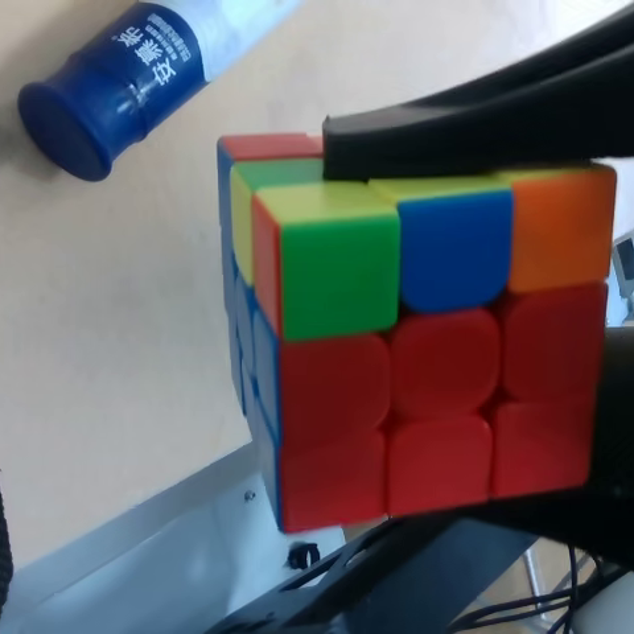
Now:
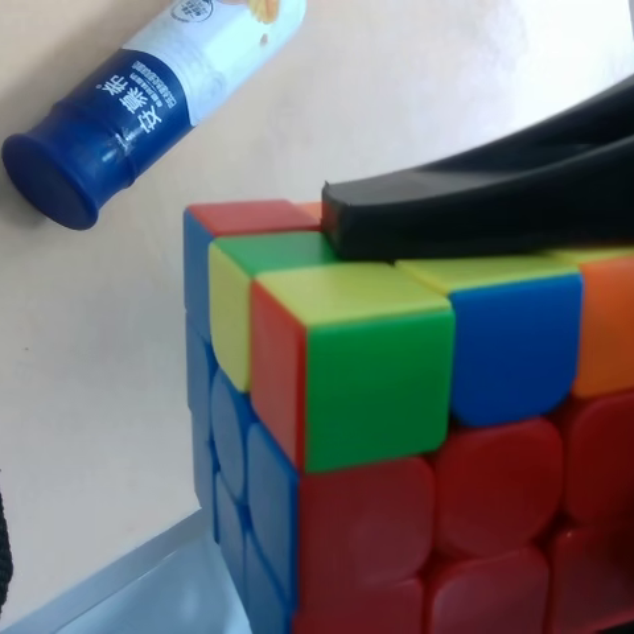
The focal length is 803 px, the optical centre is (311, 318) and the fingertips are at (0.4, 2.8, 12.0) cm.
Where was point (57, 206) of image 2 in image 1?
[71, 156]
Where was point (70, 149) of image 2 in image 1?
[85, 99]
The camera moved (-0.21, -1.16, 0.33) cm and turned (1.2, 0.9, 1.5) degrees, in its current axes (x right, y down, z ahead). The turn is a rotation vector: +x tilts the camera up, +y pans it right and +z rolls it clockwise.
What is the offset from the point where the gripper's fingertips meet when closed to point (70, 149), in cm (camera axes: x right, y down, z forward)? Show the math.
In image 1: (85, 99)
Lens distortion: small
Corrected for the turn = (85, 99) rotated by (-1.2, -0.9, -1.5) degrees = (67, 122)
Disparity in y = 122 - 149 = -27 px
Pixels from centre = 122 - 318 = -196 px
Depth = (focal length * move down - pixels from centre * move ahead) / disparity = (803 * (-1.16) - (-196) * 0.33) / (-27) = (-931.48 - (-64.68)) / (-27) = -866.8 / (-27) = 32.1 cm
Right of the camera = (x - centre x) * depth / focal length = (70 - 311) * 32.1 / 803 = -9.6 cm
Down from the camera = (y - centre y) * depth / focal length = (149 - 318) * 32.1 / 803 = -6.8 cm
Offset = (right, down, depth) - fingertips = (-9.6, -6.8, 32.1) - (0.4, 2.8, 12.0) = (-10.0, -9.6, 20.1) cm
If I closed now, would that point be between the fingertips? no
